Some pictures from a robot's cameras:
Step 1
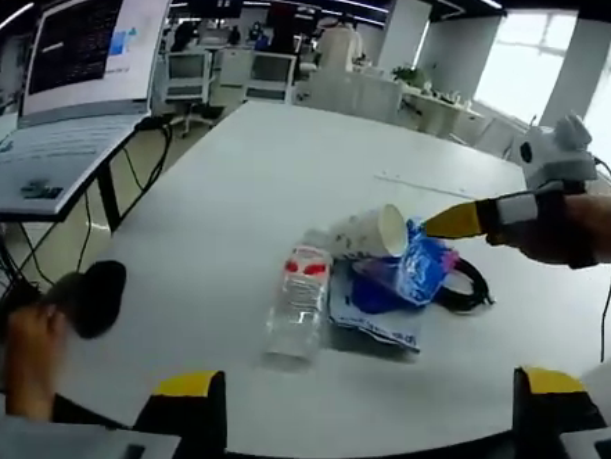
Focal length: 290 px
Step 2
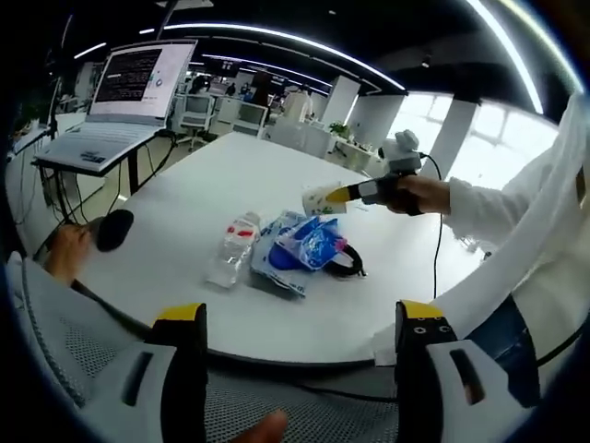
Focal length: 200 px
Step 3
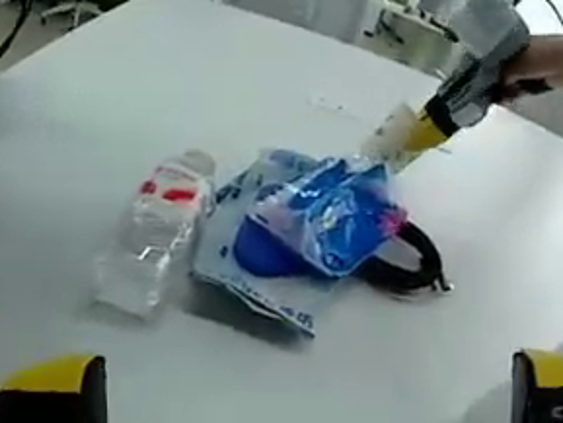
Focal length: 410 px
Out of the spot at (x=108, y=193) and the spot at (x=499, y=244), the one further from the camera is the spot at (x=499, y=244).
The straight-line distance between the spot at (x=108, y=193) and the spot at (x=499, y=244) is 0.5 m.
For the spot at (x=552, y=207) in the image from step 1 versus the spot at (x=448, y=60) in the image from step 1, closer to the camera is the spot at (x=552, y=207) in the image from step 1.
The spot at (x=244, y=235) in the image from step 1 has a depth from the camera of 0.4 m.
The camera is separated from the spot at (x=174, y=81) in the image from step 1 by 2.5 m.
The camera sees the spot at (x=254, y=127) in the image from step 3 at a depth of 0.5 m.
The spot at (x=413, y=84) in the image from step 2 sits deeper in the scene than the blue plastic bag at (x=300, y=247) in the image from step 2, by 2.9 m.
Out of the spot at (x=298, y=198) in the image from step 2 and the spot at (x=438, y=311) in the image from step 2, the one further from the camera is the spot at (x=298, y=198) in the image from step 2.
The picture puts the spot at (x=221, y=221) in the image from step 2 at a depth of 0.4 m.
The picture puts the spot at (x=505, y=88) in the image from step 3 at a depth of 0.4 m.
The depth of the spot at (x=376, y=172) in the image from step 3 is 0.4 m.
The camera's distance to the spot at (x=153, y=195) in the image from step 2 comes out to 0.4 m.
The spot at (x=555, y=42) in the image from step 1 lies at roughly 2.0 m from the camera.
